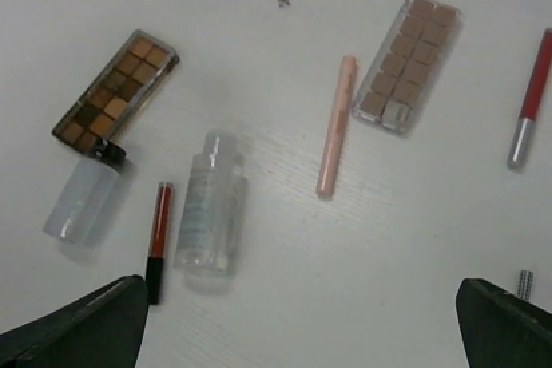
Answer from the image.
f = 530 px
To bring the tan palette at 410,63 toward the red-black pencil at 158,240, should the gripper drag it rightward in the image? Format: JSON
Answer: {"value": "no"}
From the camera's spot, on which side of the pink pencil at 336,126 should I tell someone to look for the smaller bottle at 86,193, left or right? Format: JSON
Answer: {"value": "left"}
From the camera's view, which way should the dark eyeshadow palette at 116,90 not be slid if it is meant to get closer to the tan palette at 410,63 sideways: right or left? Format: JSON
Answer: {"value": "left"}
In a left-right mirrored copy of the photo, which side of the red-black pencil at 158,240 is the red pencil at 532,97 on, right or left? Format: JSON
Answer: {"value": "left"}
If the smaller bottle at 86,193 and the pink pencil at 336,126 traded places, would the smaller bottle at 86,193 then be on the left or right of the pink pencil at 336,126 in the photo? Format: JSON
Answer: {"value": "right"}
